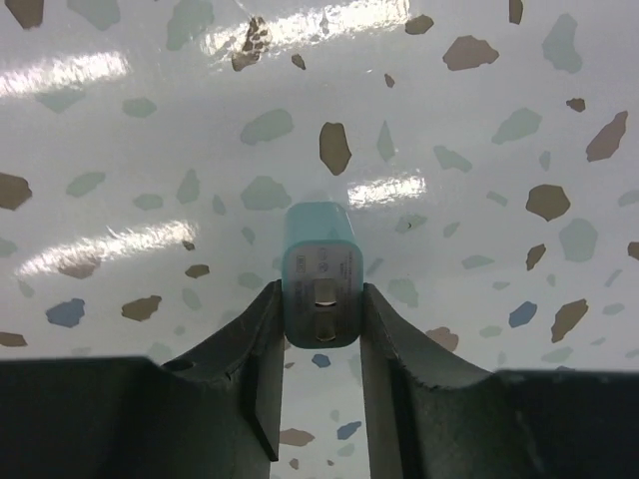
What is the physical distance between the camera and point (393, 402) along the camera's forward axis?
0.074 meters

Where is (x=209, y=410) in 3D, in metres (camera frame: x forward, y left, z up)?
(0.059, 0.018, -0.025)

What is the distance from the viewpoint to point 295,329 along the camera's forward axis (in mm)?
138

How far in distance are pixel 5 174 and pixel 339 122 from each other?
129mm

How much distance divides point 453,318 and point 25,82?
0.657 ft

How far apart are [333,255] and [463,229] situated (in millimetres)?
74

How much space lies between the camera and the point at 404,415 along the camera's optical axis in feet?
0.212

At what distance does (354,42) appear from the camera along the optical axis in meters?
0.143

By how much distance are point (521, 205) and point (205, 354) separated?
15.0 centimetres

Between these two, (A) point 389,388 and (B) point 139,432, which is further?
(A) point 389,388

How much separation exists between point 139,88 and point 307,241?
0.277ft

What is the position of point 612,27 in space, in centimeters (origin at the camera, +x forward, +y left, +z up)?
(14.9, -11.0, 8.4)

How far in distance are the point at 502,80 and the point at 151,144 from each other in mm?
139

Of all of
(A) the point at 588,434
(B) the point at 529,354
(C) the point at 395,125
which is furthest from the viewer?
(B) the point at 529,354

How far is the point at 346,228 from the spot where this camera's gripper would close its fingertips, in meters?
0.027

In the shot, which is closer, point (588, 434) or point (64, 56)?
point (588, 434)

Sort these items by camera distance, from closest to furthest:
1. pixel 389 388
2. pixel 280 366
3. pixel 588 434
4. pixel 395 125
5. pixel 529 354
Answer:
pixel 588 434, pixel 389 388, pixel 280 366, pixel 395 125, pixel 529 354

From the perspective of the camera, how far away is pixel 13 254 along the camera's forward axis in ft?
0.524

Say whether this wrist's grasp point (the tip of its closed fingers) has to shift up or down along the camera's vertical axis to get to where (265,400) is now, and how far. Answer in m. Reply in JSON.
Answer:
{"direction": "down", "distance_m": 0.024}

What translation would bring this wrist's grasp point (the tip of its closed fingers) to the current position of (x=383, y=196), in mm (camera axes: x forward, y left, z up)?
(16, -25, 39)

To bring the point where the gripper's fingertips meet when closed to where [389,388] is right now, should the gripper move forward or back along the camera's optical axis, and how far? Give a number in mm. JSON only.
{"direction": "back", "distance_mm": 71}

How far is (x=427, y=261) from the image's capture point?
0.586ft

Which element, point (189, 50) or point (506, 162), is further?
point (506, 162)

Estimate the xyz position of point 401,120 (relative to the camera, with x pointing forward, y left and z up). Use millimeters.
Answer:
(155, -29, 49)

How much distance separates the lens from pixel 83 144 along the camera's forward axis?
147 mm

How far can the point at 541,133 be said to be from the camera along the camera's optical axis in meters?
0.162

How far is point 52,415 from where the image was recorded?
3.2 cm
